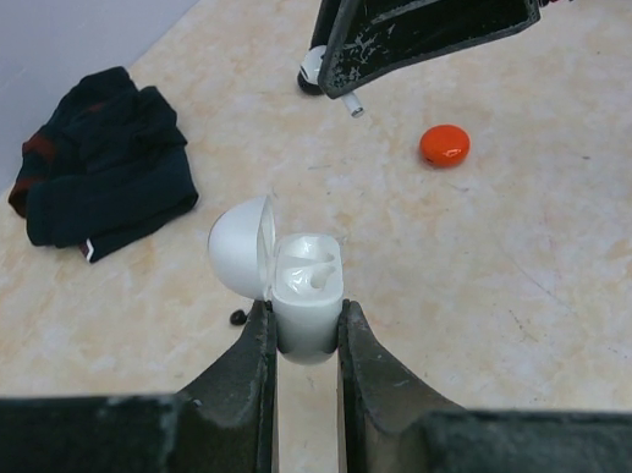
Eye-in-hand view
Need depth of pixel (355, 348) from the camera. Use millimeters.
I'd estimate 106 millimeters.
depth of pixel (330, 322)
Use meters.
Roughly 0.129 meters from the viewpoint.
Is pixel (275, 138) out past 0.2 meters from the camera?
yes
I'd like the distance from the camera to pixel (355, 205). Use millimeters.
The camera is 475 millimeters from pixel (355, 205).
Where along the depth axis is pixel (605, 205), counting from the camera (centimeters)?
About 42.3 centimeters from the camera.
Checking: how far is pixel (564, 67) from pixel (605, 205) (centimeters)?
The distance is about 20.0 centimeters.
